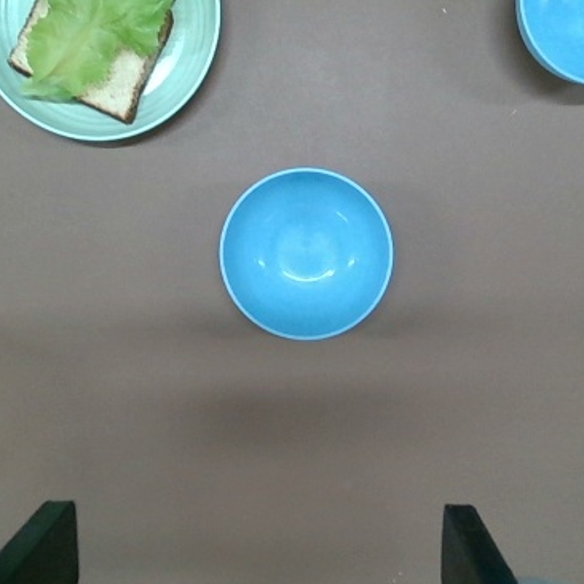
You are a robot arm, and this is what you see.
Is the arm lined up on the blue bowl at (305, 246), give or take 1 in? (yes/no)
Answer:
no
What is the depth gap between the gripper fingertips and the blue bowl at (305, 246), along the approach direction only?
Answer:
14.7 in
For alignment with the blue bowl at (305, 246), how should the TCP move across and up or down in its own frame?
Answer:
right: 0.5 in; up: 2.5 in
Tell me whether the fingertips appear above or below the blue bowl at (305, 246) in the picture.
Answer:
below
